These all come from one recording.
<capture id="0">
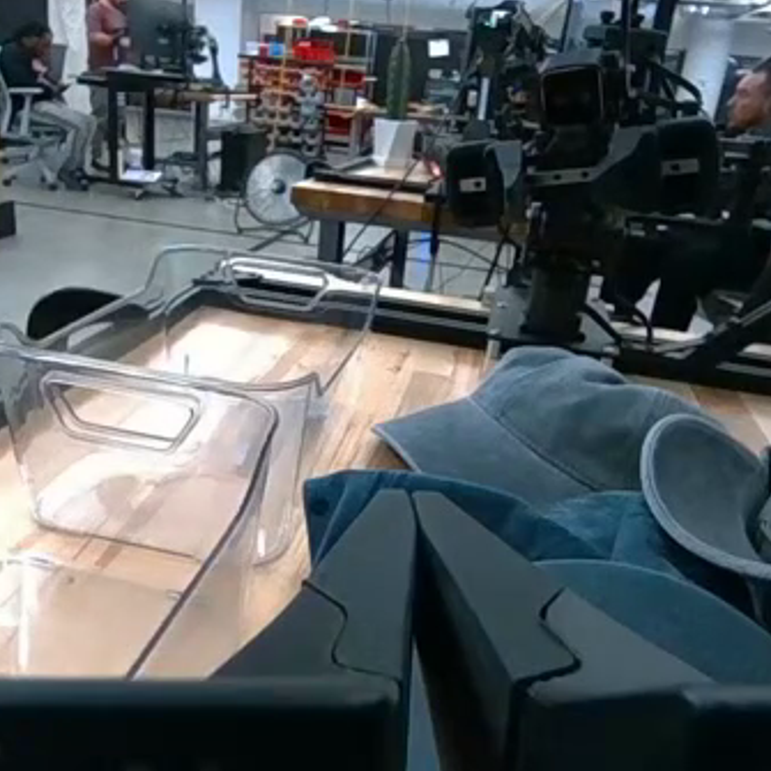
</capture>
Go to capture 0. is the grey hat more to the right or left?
Right.
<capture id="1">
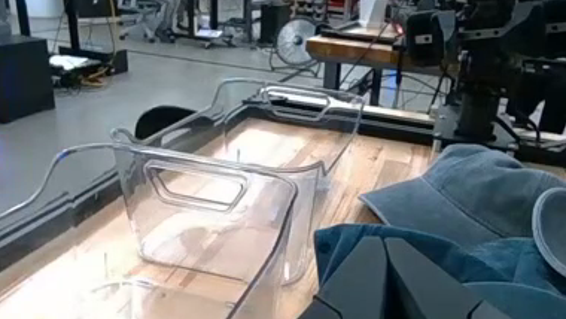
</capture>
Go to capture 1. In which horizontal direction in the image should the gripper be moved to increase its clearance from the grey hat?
Left.
